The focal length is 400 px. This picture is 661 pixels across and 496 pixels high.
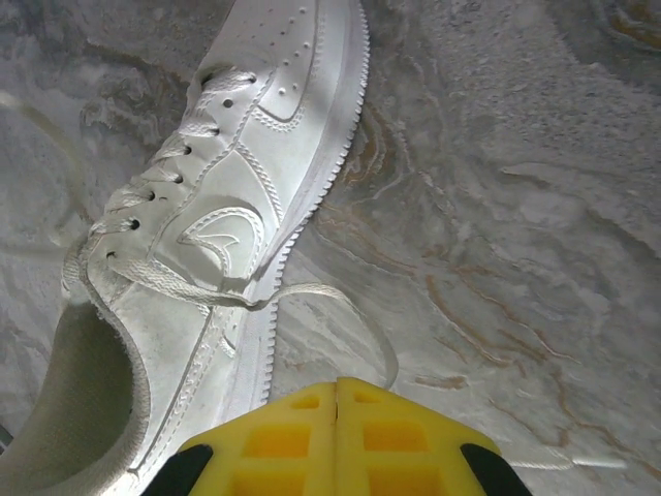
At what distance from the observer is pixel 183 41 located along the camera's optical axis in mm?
290

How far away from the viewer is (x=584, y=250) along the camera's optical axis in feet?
0.555

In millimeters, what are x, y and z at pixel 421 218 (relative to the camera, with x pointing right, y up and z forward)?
(45, 15, 201)

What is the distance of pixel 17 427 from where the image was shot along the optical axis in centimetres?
33.2

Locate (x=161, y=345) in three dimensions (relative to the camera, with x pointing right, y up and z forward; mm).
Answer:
(-66, -38, 156)

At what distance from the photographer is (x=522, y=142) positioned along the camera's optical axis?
0.604 ft

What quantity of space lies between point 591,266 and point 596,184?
35mm

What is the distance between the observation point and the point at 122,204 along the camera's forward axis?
15.3 centimetres

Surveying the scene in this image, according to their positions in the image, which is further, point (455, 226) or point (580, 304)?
point (455, 226)

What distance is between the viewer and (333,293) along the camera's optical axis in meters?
0.219

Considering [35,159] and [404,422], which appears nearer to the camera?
[404,422]

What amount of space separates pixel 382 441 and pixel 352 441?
1.0 centimetres

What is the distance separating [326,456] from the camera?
2.40 inches

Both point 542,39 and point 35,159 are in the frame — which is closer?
point 542,39

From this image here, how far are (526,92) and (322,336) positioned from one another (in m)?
0.157

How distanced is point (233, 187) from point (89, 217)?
0.211 m

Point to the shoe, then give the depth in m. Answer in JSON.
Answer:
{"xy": [239, 186], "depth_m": 0.172}

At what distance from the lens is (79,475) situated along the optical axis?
0.152m
